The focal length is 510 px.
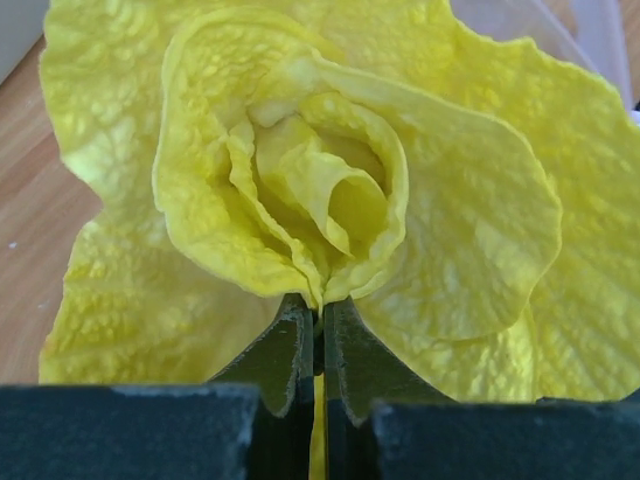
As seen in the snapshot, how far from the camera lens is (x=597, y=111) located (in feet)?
0.383

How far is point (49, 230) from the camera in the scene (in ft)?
0.986

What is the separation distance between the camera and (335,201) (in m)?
0.126

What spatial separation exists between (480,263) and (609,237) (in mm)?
32

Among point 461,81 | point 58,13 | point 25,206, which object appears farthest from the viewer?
point 25,206

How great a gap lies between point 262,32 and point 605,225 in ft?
0.310

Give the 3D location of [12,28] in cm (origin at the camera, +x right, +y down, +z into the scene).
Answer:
(-17.0, -11.7, 27.6)

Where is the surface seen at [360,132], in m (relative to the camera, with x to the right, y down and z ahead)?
(0.010, -0.027, 0.127)

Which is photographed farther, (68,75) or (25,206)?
(25,206)

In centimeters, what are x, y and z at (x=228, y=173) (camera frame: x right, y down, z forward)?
(-2.2, -1.6, 12.3)

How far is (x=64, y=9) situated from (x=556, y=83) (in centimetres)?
11.1

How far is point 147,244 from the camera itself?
12.9cm

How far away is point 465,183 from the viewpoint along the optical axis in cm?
12.2

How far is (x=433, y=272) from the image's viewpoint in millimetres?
128

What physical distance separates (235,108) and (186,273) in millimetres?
45

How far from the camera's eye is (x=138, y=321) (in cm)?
13.1

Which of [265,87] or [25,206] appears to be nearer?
[265,87]

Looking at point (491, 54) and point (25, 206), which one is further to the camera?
point (25, 206)

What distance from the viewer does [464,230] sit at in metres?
0.124

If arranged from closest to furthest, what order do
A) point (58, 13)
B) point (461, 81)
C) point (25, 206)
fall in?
point (58, 13), point (461, 81), point (25, 206)

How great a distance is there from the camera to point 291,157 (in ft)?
0.417

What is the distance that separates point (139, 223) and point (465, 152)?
82 mm

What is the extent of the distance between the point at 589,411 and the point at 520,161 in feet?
0.287
